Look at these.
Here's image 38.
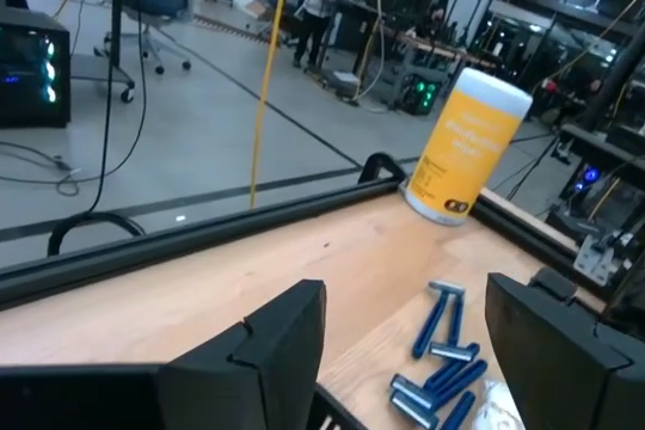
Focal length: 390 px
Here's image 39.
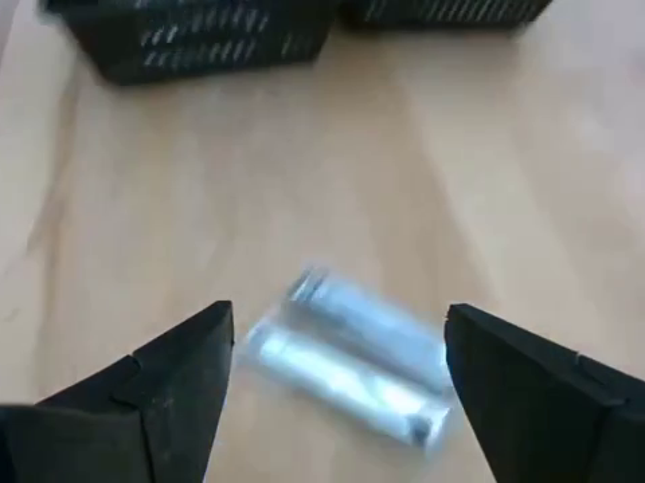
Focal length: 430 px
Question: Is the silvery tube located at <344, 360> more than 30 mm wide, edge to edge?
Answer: yes

